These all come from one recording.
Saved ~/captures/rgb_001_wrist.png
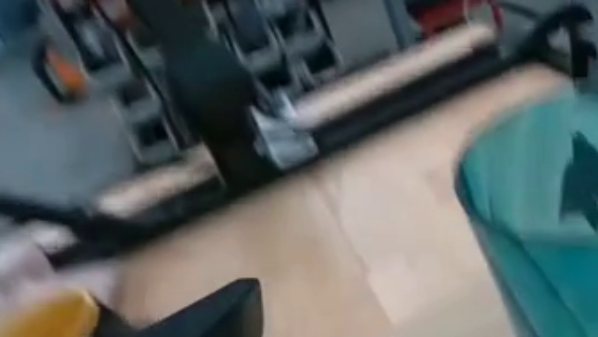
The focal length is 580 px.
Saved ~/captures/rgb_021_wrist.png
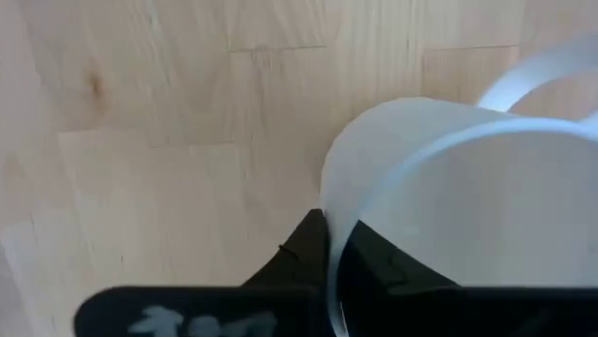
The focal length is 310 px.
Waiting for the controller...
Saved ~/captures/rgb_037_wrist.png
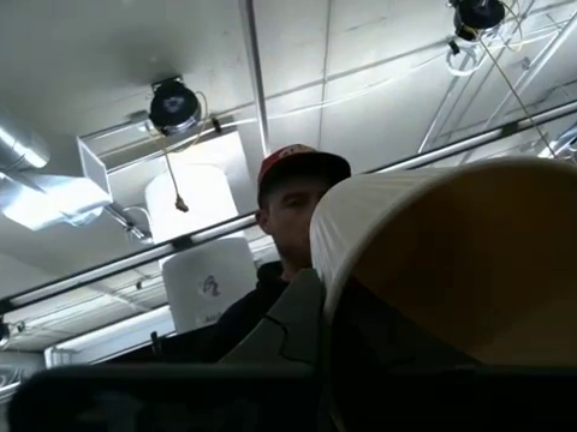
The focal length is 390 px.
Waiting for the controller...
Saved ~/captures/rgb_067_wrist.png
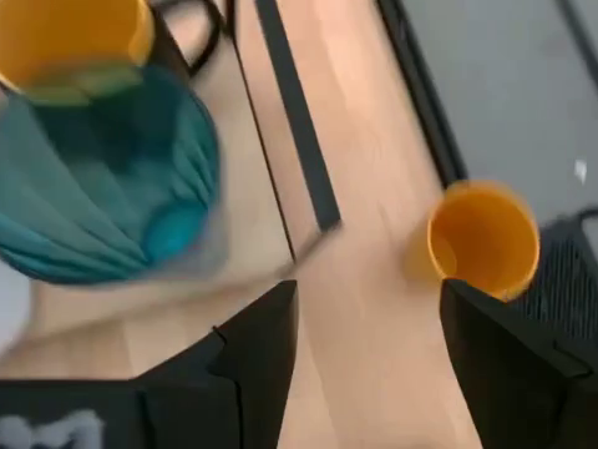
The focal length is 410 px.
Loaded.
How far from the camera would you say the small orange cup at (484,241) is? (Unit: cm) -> around 31.1cm
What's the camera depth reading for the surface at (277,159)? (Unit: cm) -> around 37.3cm
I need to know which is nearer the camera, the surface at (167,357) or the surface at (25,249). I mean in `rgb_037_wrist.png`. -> the surface at (167,357)
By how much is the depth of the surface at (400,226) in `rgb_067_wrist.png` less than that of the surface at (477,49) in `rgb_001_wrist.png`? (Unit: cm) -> 35.2cm
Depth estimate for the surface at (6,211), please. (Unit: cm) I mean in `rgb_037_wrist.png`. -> around 233.2cm
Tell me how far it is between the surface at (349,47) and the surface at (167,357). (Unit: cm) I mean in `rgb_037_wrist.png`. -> around 227.7cm
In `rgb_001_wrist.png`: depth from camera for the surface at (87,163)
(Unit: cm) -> around 322.1cm
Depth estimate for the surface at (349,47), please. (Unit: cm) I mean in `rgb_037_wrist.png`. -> around 269.5cm
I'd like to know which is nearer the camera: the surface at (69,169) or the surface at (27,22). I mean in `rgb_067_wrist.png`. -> the surface at (69,169)
